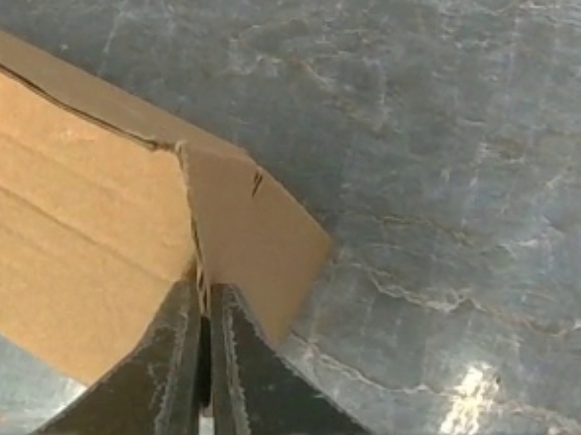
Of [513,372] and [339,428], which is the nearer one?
[339,428]

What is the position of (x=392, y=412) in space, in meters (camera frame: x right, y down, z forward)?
(0.043, 0.082, 0.334)

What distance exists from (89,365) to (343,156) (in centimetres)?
20.5

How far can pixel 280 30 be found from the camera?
358 millimetres

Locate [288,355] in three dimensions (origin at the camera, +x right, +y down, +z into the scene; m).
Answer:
(-0.001, 0.061, 0.343)

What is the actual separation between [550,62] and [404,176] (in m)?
0.079

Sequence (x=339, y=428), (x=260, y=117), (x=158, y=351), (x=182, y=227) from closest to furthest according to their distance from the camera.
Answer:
(x=339, y=428) < (x=158, y=351) < (x=182, y=227) < (x=260, y=117)

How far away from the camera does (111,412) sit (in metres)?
0.084

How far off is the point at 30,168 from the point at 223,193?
0.143 feet

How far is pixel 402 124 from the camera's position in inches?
13.60

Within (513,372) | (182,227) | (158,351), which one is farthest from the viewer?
(513,372)

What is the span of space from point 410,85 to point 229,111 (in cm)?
8.3

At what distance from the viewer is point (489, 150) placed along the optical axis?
339 mm

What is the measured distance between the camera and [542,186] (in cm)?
33.5

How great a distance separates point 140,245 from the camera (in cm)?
16.0

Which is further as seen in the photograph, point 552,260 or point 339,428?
point 552,260

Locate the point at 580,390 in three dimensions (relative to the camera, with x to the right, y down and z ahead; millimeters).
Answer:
(116, 70, 325)

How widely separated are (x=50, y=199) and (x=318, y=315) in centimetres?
19.5

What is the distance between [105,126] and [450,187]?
8.16 inches

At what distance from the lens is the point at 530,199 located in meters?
0.335

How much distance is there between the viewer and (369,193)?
1.131ft

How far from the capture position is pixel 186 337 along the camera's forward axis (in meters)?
0.112

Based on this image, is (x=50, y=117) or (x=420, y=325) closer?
(x=50, y=117)
